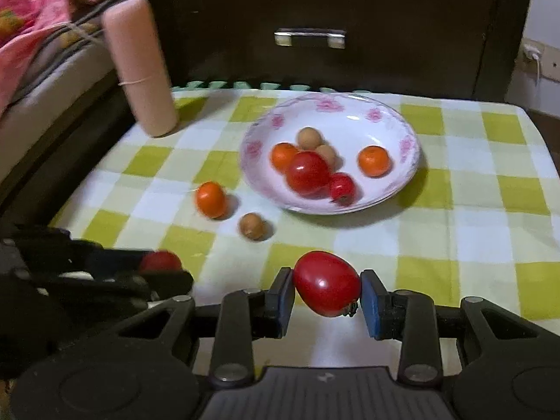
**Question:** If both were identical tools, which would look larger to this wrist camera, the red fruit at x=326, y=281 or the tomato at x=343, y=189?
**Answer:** the red fruit

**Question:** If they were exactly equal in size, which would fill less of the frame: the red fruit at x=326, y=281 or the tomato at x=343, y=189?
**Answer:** the tomato

